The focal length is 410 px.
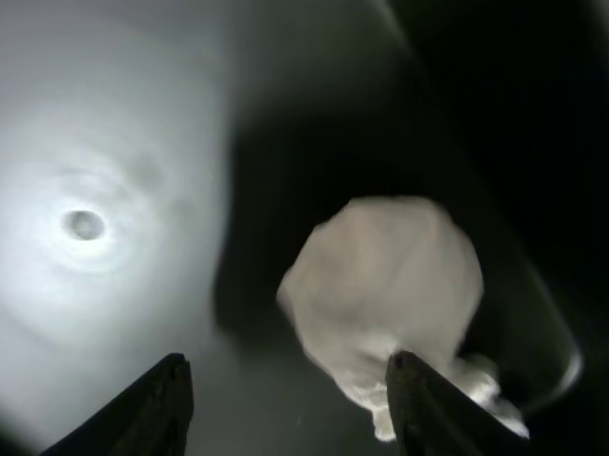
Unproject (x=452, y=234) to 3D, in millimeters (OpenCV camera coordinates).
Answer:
(35, 2, 100)

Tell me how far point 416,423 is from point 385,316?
0.026 meters

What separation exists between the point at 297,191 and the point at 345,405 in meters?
0.070

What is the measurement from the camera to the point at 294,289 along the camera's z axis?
0.102m

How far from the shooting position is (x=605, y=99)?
94mm

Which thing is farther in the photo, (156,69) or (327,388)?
(327,388)

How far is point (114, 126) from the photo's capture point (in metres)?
0.088

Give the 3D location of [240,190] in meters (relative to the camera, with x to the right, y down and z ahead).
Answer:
(-0.015, -0.009, 0.097)

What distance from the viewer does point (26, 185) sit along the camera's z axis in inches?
3.64

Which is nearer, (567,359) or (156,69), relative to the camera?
(156,69)

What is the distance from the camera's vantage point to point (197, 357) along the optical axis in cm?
11.6

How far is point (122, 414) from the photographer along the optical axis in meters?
0.064

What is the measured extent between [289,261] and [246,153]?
3.0 cm

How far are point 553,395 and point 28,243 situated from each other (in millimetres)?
154

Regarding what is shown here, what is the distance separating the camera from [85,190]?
0.306 ft

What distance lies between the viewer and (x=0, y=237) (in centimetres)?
9.7

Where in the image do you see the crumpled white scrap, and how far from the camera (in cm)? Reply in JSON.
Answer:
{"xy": [385, 298], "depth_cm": 9.7}
